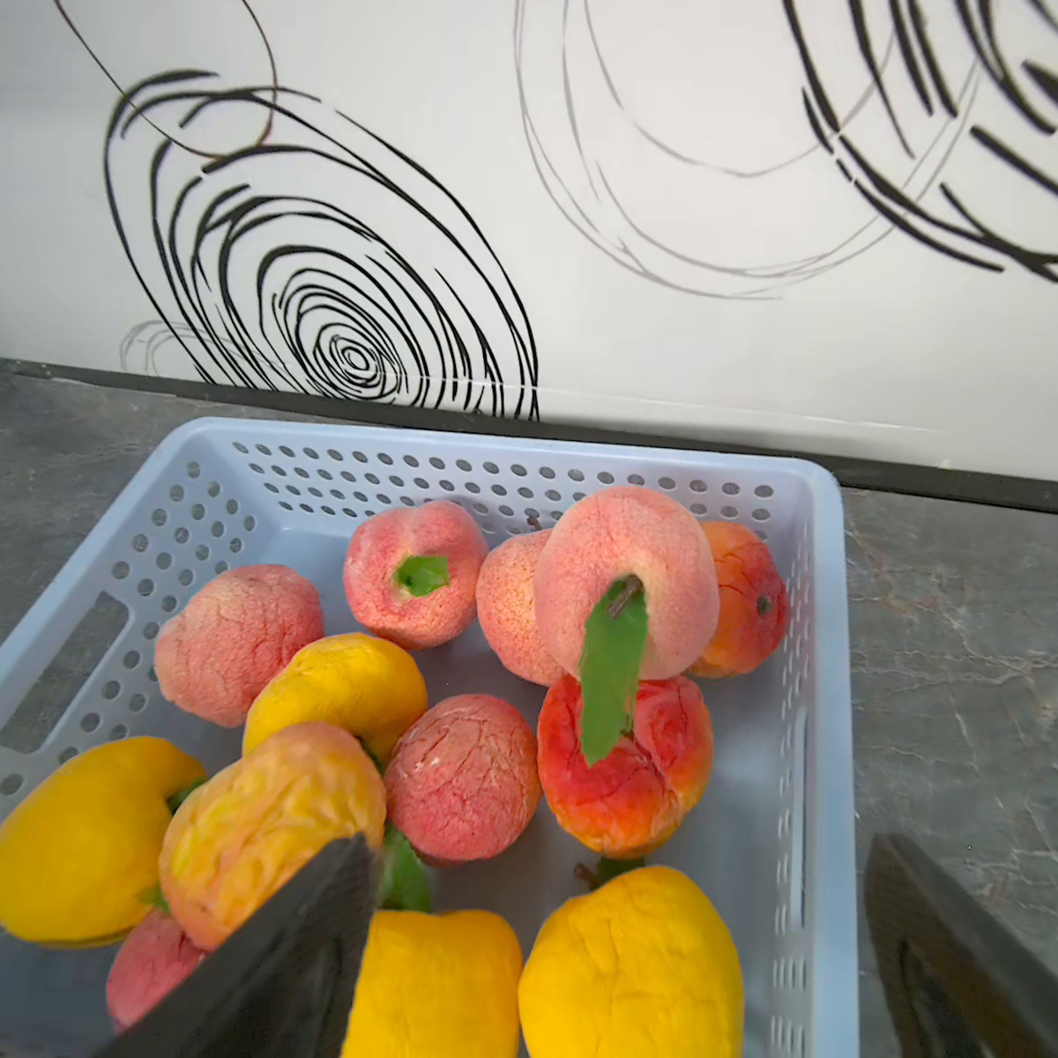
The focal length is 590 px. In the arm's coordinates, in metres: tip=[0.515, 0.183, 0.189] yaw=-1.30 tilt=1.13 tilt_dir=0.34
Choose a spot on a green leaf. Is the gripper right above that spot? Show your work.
Green leaf: at (615, 629)
Going straight down, the gripper lands at: (671, 940)
Error right in the picture ≈ -0.011 m
Error up in the picture ≈ 0.074 m
Picture right, in the arm's axes = (cos(yaw), sin(yaw)) = (cos(-1.30), sin(-1.30)) = (0.267, -0.964)
Picture up, in the arm's axes = (-sin(yaw), cos(yaw)) = (0.964, 0.267)
Move = error right × picture right + error up × picture up = -0.011 × (0.267, -0.964) + 0.074 × (0.964, 0.267) = (0.068, 0.030) m
New position = tip + move = (0.515, 0.183) + (0.068, 0.030) = (0.583, 0.213) m
Length of the move = √(0.068² + 0.030²) = 0.074 m
Lined up (within 0.02 m)? 0.074 ≥ 0.02, so no
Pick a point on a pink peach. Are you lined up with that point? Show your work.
Pink peach: at (434, 531)
Going straight down, the gripper lands at: (671, 940)
Error right in the picture ≈ -0.103 m
Error up in the picture ≈ 0.149 m
Picture right, in the arm's axes = (cos(yaw), sin(yaw)) = (cos(-1.30), sin(-1.30)) = (0.267, -0.964)
Picture up, in the arm's axes = (-sin(yaw), cos(yaw)) = (0.964, 0.267)
Move = error right × picture right + error up × picture up = -0.103 × (0.267, -0.964) + 0.149 × (0.964, 0.267) = (0.116, 0.139) m
New position = tip + move = (0.515, 0.183) + (0.116, 0.139) = (0.631, 0.322) m
Length of the move = √(0.116² + 0.139²) = 0.181 m
Lined up (within 0.02 m)? 0.181 ≥ 0.02, so no
